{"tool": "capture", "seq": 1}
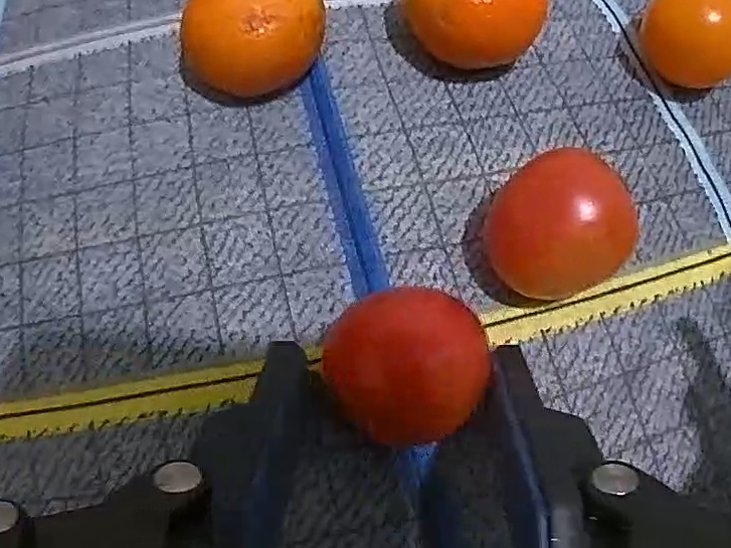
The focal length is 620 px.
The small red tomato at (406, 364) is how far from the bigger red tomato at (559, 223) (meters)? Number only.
0.043
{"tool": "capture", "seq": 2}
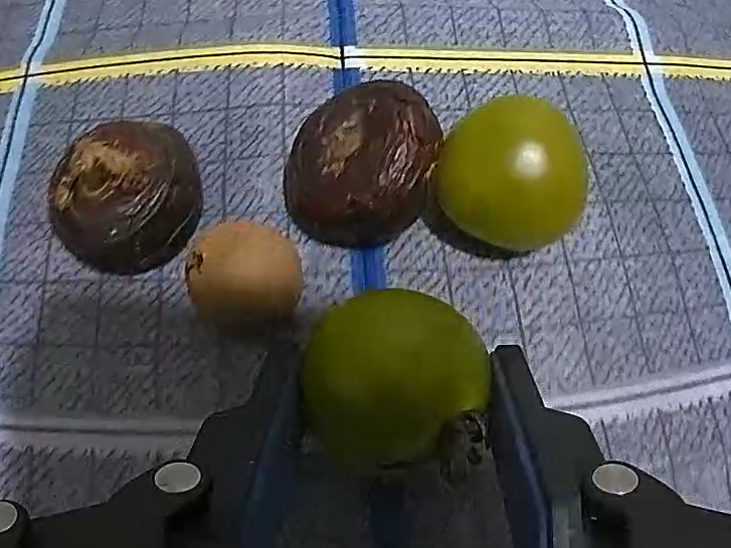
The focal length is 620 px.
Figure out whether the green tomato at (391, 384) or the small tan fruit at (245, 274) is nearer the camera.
green tomato
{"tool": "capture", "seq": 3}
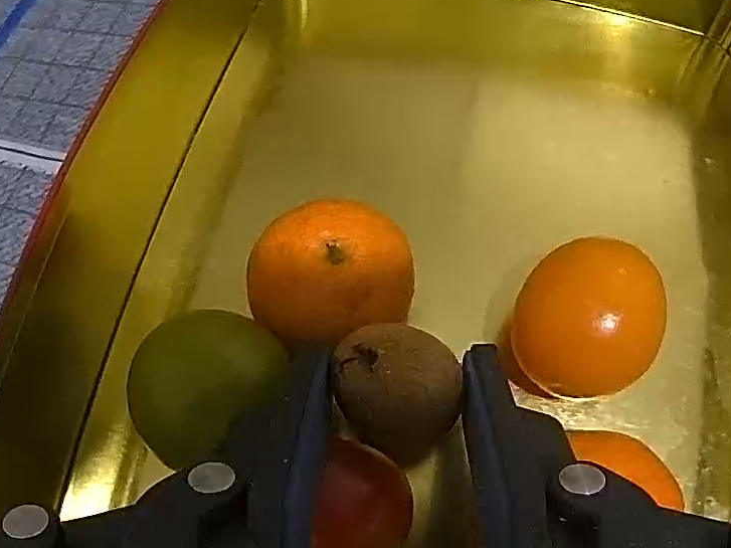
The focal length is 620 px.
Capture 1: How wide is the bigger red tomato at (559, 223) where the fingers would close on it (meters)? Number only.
0.035
